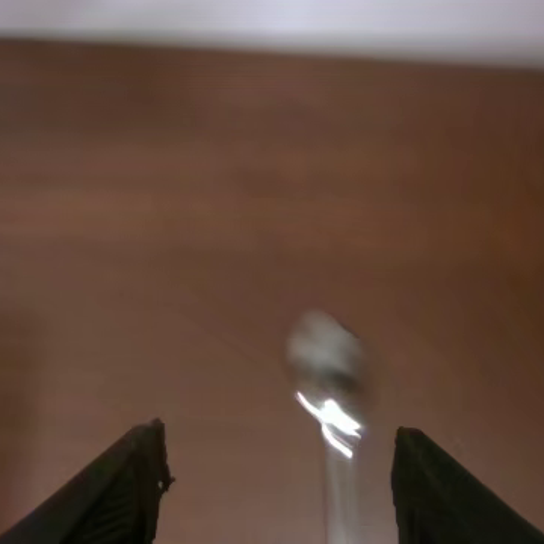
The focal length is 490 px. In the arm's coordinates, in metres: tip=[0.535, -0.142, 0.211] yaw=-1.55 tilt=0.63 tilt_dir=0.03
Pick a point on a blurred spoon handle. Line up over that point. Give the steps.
Blurred spoon handle: pixel (340, 452)
Going straight down, the gripper lands at: (275, 393)
Error right in the image ~ 0.041 m
Error up in the image ~ -0.036 m
Image right, in the arm's axes = (cos(yaw), sin(yaw)) = (cos(-1.55), sin(-1.55)) = (0.021, -1.000)
Image up, in the arm's axes = (-sin(yaw), cos(yaw)) = (1.000, 0.021)
Move = error right * image right + error up * image up = 0.041 * (0.021, -1.000) + (-0.036) * (1.000, 0.021) = (-0.035, -0.042) m
Target = tip + move = (0.535, -0.142) + (-0.035, -0.042) = (0.500, -0.184) m
Distance to move = sqrt((-0.035)**2 + (-0.042)**2) = 0.055 m
Lined up to begin with (within 0.02 m)? 0.055 >= 0.02, so no
